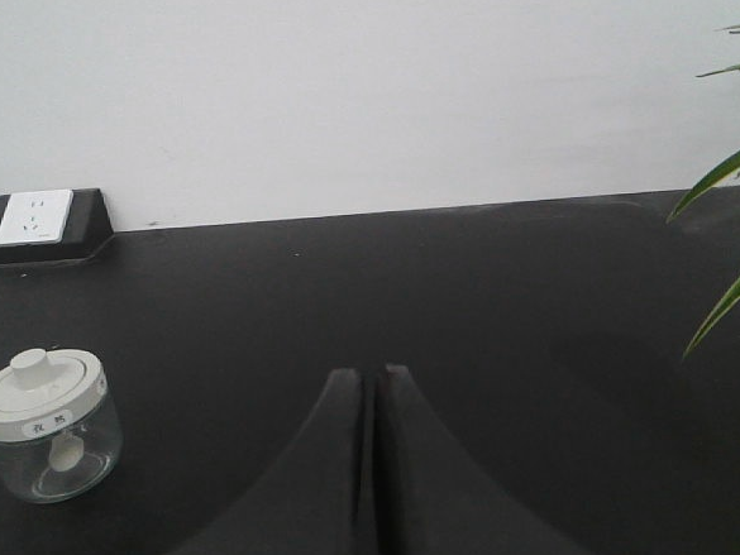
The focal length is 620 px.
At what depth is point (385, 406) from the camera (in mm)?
102

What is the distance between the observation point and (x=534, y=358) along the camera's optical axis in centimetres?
54.2

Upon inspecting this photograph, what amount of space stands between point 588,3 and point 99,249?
71.1cm

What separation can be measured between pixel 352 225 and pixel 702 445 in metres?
0.53

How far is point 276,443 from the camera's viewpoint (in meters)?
0.47

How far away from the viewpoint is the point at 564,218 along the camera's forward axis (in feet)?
2.70

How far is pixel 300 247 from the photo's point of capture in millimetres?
799

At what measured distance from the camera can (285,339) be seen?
60.1cm

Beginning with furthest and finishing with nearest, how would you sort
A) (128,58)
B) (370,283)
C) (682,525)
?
(128,58)
(370,283)
(682,525)

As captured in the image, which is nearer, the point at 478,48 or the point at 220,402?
the point at 220,402

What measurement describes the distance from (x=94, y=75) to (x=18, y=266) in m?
0.27

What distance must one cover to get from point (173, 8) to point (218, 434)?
1.786 ft

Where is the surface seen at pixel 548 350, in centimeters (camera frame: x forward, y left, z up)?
(55.3, -15.7, -6.4)

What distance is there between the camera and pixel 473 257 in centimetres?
73.4

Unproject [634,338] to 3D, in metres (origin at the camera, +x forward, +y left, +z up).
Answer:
(0.561, -0.235, -0.054)

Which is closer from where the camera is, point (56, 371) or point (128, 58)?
point (56, 371)

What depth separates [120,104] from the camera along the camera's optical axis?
0.82 meters

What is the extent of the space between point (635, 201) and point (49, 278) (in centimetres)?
76.9

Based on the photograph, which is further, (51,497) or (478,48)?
(478,48)

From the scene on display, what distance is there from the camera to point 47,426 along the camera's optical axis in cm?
39.7

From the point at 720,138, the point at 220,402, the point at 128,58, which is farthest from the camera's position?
the point at 720,138

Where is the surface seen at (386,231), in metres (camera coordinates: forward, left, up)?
(0.823, -0.022, 0.061)

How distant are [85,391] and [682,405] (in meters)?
0.42
